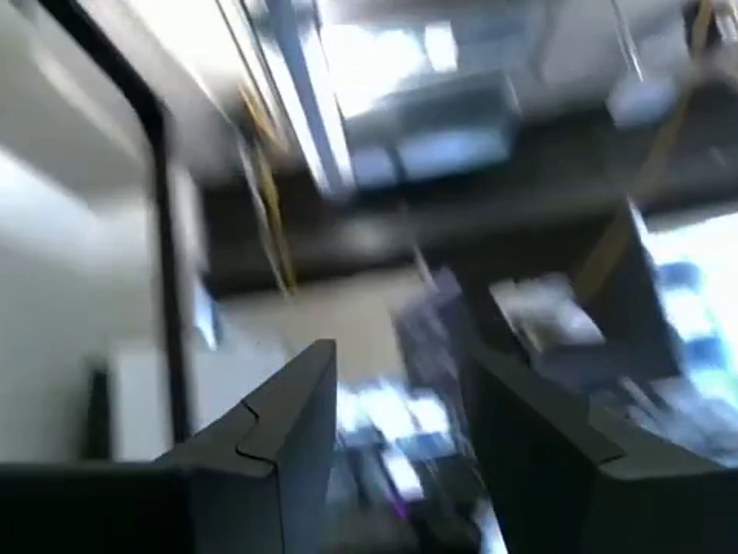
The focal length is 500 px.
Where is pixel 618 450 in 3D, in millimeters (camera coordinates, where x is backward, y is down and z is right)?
(-62, 21, 31)

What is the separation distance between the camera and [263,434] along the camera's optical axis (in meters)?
0.064

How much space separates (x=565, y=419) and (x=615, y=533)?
0.057ft

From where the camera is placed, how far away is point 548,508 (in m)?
0.070

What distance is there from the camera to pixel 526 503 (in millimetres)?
76

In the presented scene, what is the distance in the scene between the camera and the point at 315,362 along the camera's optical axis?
0.300 feet

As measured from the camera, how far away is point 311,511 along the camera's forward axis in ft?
0.252

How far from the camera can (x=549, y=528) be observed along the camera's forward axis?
6.9 cm

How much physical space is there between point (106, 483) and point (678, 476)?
5.0cm

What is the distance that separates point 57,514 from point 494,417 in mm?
69

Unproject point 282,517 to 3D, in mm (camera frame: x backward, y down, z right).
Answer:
(-59, 28, -10)

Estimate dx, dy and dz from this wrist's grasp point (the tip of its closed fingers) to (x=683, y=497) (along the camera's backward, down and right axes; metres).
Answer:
(0.064, 0.001, 0.021)

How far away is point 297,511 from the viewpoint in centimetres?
6.7

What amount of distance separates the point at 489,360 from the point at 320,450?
35mm

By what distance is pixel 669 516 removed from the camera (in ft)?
0.155

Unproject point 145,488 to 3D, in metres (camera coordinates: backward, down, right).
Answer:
(-0.034, 0.015, -0.016)

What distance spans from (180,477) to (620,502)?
4.6 cm

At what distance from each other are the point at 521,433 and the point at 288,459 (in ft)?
0.121

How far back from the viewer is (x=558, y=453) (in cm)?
6.7
